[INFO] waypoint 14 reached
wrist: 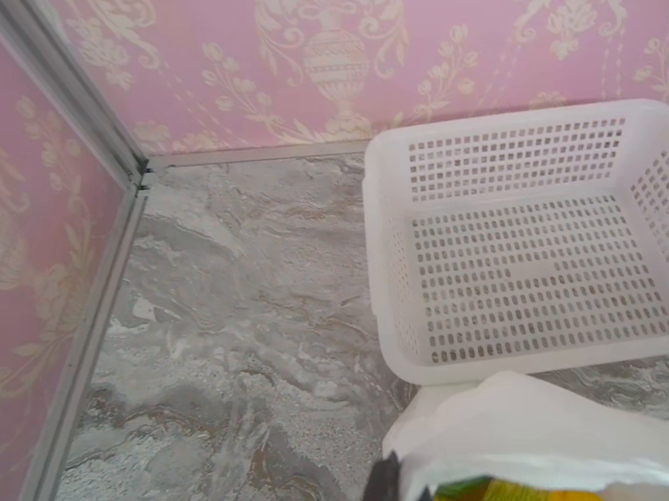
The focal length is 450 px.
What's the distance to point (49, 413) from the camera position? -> I'd say 55.8 centimetres.
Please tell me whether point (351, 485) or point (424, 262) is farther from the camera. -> Farther: point (424, 262)
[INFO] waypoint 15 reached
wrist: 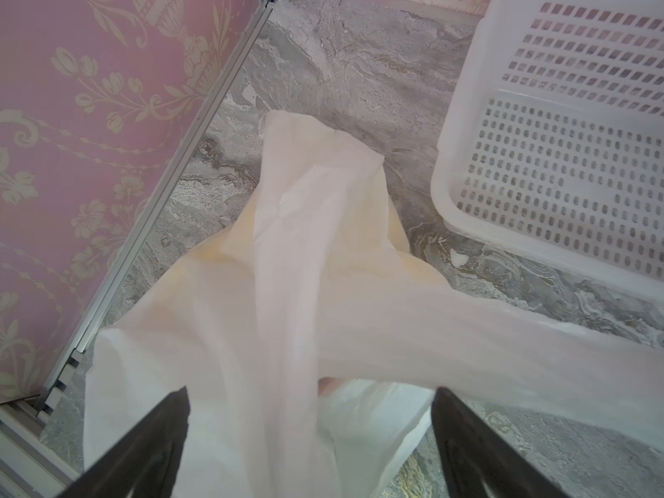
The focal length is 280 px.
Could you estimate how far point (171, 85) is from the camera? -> The depth is 39.4 centimetres.
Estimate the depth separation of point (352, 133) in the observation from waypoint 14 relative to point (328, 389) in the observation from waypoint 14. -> It's 17.6 centimetres farther away.
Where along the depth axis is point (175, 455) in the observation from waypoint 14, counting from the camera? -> Around 46.7 centimetres.
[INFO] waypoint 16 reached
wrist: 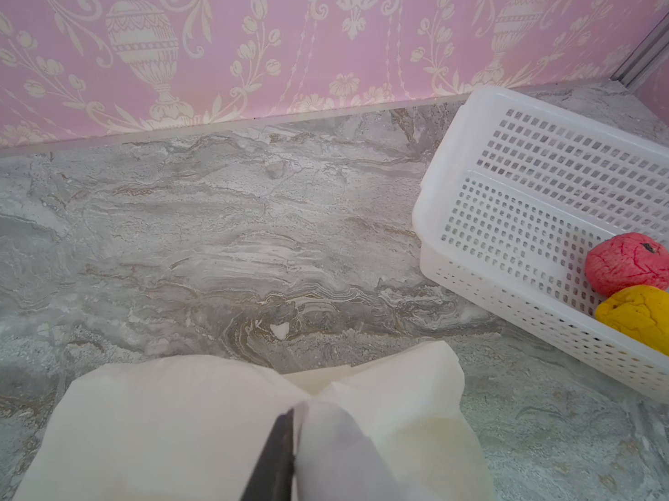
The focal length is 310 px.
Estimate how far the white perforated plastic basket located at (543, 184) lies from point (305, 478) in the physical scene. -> approx 49.7 centimetres
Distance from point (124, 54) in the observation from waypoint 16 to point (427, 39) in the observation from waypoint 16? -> Somewhere around 43.8 centimetres.
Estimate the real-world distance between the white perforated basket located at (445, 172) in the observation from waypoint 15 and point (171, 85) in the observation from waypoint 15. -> Looks like 40.1 centimetres.
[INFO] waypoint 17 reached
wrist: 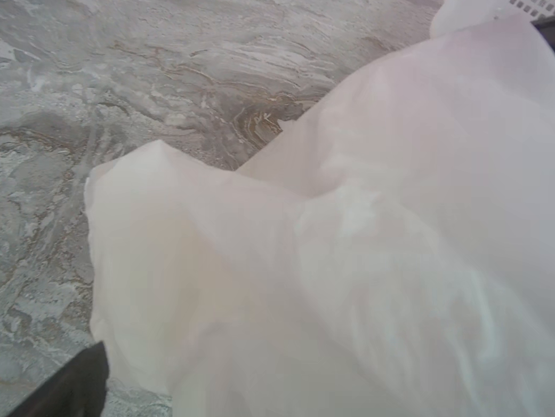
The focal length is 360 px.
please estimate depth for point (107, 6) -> Looks like 45.0 centimetres.
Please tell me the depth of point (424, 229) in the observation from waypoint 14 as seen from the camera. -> Approximately 54.1 centimetres.
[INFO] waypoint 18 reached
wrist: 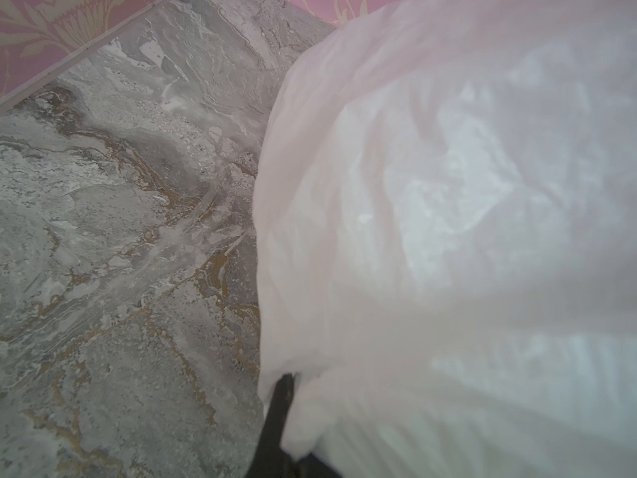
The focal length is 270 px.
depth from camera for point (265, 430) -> Approximately 6.6 centimetres.
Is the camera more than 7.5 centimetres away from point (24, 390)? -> Yes.
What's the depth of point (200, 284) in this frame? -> It's 17.1 centimetres away.
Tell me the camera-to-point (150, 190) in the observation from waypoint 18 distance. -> The depth is 18.6 centimetres.
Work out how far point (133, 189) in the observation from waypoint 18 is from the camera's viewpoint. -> Approximately 18.3 centimetres.
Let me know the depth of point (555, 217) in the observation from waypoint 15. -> Roughly 33.9 centimetres from the viewpoint.
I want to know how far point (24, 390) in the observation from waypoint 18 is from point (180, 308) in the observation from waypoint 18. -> About 7.8 centimetres.
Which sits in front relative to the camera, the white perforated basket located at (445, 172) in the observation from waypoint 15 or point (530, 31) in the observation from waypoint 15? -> The white perforated basket located at (445, 172) in the observation from waypoint 15 sits closer.
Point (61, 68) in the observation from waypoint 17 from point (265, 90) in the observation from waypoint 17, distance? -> Roughly 24.9 centimetres in a straight line.
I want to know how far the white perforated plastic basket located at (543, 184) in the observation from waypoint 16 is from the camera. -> 44.7 centimetres, roughly.
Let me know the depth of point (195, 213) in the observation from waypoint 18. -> It's roughly 19.0 centimetres from the lens.
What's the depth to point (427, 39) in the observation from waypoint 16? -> It's 49.3 centimetres away.
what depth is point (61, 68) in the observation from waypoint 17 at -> It's 42.0 centimetres away.
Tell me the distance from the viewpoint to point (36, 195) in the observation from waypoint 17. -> 37.8 centimetres from the camera.
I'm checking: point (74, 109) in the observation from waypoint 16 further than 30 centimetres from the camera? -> Yes.
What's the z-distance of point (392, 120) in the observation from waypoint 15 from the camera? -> 38.3 centimetres, roughly.
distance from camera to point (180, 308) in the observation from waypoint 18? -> Depth: 16.1 centimetres.
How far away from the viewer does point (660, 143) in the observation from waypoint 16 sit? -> The depth is 56.1 centimetres.
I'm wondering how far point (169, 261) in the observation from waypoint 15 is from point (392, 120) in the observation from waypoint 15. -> Best guess: 34.7 centimetres.
